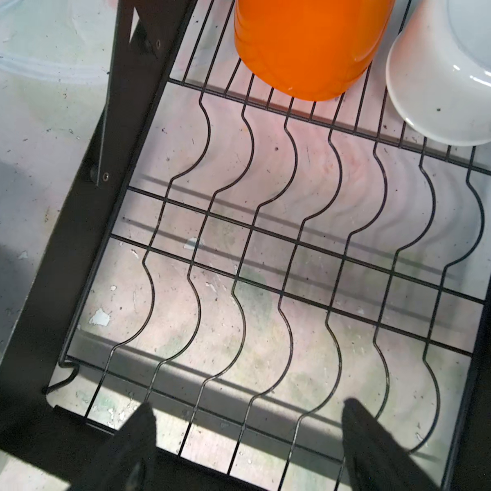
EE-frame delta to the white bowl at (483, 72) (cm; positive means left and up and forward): [-13.8, 10.5, 12.6]
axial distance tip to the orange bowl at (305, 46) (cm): 16.0
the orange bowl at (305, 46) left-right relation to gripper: right
